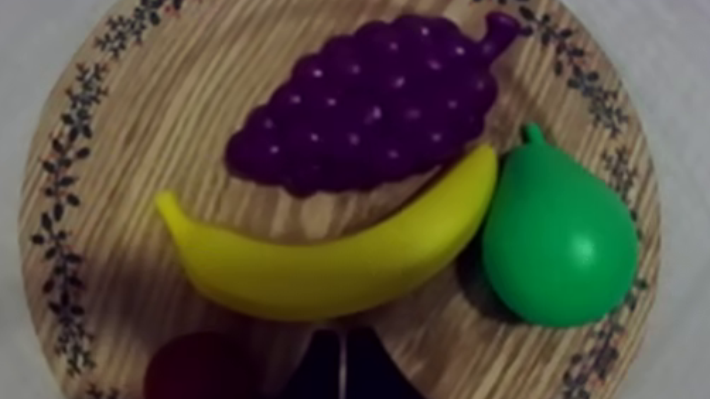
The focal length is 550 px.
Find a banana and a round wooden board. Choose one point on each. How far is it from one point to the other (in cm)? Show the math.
Banana: at (279, 282), depth: about 23.7 cm
Round wooden board: at (173, 70), depth: about 27.3 cm
Gap across the image: about 12.6 cm
Depth gap = 27.3 - 23.7 = 3.6 cm
Total distance = sqrt(gap across the image^2 + depth gap^2) = sqrt(12.6^2 + 3.6^2) = 13.1 cm
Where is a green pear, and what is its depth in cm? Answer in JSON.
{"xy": [559, 234], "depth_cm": 21.3}
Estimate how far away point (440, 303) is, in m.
0.270
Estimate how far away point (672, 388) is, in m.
0.264
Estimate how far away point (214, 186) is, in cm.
27.2
